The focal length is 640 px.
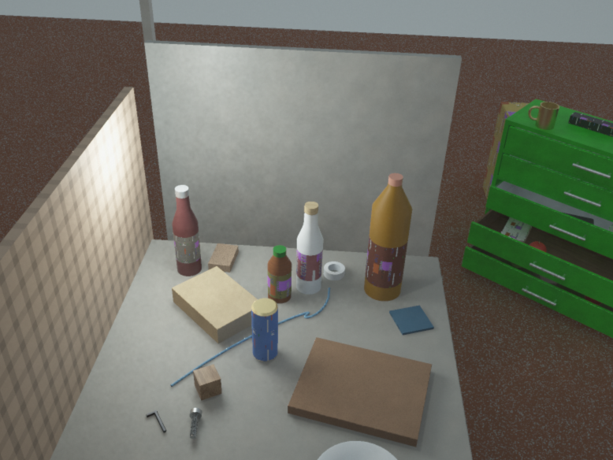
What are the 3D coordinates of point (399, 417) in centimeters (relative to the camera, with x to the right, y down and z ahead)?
(17.3, 35.0, 119.0)

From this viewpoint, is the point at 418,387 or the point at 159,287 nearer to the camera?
the point at 418,387

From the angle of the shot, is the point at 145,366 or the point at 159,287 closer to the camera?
the point at 145,366

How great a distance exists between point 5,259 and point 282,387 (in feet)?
1.923

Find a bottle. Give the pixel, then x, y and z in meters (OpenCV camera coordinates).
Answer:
[280,276], at (-0.059, 0.103, 1.430)

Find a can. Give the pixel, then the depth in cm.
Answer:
(265, 329), 127.1 cm

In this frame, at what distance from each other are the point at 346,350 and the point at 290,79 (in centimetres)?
69.4

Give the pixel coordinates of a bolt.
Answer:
(195,419)

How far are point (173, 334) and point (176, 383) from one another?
14.4 centimetres

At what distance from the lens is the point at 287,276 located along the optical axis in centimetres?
143.8

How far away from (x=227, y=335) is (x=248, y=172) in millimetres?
546

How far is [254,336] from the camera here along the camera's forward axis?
4.244ft

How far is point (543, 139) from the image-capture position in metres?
2.477

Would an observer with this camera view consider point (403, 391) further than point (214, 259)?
No

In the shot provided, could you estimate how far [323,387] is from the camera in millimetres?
1244

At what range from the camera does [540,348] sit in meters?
2.399

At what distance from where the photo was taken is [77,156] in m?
1.171

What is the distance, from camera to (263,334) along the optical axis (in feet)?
4.194

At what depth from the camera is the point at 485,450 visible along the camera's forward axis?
6.631ft

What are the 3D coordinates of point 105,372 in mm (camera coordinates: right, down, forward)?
(-405, 289, 1290)
